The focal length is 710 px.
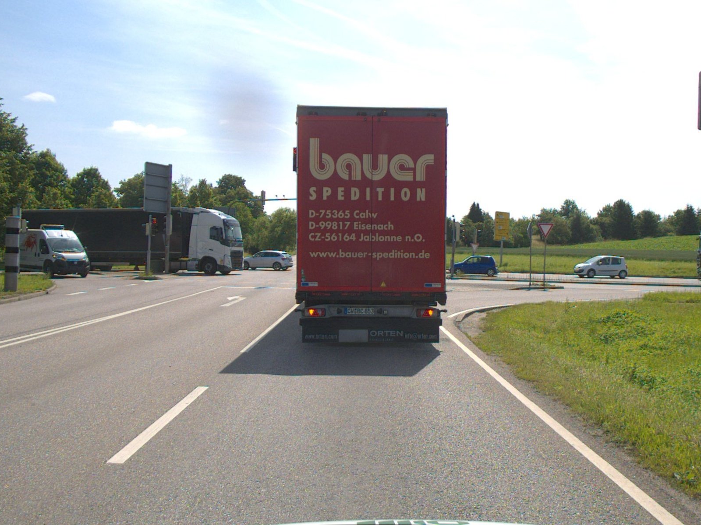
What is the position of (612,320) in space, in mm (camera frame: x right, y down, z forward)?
(6556, 1390, 17480)

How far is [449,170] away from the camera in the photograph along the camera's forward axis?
11.7 meters

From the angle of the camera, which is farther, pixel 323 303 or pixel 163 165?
pixel 163 165

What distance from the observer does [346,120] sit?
38.8 ft

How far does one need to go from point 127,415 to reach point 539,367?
561cm

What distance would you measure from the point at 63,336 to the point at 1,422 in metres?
6.84

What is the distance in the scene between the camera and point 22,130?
1531 inches

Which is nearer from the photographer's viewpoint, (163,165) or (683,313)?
(683,313)

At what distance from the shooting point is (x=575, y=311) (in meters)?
20.6

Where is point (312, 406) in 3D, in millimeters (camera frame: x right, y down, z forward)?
(-393, 1418, 7327)

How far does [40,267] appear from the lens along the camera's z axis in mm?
37962

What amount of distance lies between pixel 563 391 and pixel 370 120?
5695 millimetres

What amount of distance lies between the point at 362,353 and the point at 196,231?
114 ft

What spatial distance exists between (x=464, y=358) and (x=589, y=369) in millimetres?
1923

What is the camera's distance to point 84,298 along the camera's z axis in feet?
77.2

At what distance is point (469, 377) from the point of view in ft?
29.8

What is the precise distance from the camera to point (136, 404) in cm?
735

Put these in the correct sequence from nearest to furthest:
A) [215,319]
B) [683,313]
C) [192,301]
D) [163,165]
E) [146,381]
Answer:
[146,381] → [215,319] → [683,313] → [192,301] → [163,165]

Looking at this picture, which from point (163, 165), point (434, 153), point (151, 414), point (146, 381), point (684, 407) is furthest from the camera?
point (163, 165)

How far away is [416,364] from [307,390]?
8.16 feet

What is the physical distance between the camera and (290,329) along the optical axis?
14.8m

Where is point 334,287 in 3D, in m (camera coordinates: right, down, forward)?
(-0.28, 0.40, 11.90)

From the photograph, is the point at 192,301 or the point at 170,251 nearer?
the point at 192,301
